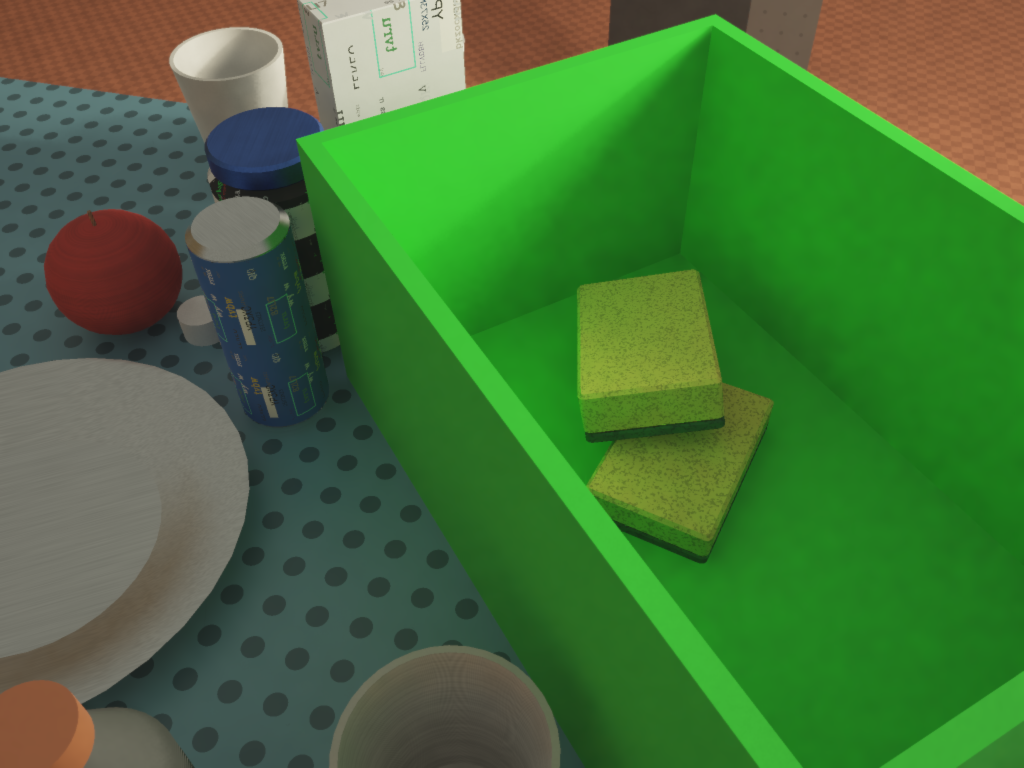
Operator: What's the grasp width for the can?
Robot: about 5.2 cm
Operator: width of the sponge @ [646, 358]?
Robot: about 7.4 cm
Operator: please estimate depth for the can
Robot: about 48.2 cm
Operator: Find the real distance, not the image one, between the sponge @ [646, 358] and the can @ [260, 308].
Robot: about 20.6 cm
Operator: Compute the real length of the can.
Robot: about 13.7 cm
